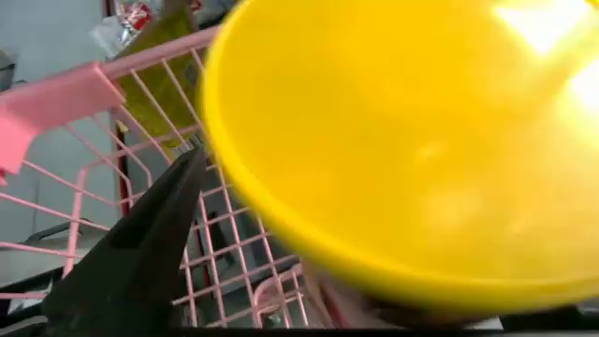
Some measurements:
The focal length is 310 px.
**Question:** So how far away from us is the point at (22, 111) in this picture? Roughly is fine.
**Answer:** 19 cm

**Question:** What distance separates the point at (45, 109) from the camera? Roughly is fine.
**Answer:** 20 cm

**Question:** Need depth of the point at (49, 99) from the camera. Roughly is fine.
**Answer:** 20 cm

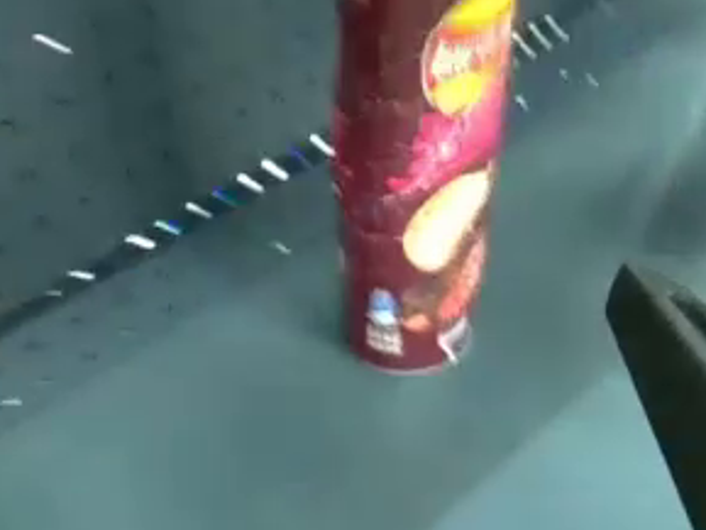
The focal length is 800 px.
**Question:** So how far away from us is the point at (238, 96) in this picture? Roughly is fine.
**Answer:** 33 cm

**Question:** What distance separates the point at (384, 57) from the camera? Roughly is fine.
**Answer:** 26 cm

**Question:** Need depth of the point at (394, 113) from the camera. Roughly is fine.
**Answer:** 27 cm

